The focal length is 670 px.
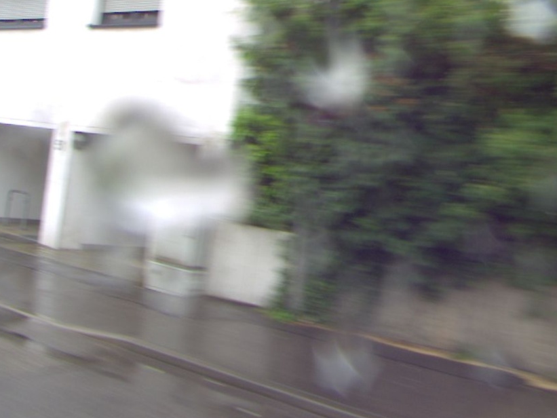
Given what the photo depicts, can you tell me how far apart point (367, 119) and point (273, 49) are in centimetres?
153

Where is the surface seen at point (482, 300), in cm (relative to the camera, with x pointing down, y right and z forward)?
(92, 215, 680)

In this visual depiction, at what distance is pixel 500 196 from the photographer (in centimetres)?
581

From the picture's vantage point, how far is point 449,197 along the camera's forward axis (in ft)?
21.9

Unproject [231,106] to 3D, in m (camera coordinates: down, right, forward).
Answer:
(-1.53, -0.69, 10.60)

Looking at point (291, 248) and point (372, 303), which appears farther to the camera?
point (291, 248)

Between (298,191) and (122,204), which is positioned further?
(122,204)

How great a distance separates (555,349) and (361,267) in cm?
230

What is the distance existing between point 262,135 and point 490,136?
477cm

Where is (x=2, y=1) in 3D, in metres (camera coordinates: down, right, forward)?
(-4.26, -5.81, 15.35)

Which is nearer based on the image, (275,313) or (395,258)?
(395,258)

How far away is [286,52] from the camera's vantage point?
780 cm

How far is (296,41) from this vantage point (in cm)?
772

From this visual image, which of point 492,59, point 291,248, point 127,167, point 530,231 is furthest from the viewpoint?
point 127,167

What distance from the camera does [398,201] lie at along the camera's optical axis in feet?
24.0

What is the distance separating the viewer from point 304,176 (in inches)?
319

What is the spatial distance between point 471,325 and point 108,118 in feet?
26.4

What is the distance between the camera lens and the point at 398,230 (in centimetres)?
691

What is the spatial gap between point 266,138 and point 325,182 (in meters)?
2.71

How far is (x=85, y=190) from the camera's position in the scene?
1350 centimetres

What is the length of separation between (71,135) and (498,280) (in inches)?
357

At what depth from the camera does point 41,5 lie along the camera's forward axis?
14.4m

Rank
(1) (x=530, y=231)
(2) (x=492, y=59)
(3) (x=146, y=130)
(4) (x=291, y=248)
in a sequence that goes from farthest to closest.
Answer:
1. (3) (x=146, y=130)
2. (4) (x=291, y=248)
3. (1) (x=530, y=231)
4. (2) (x=492, y=59)
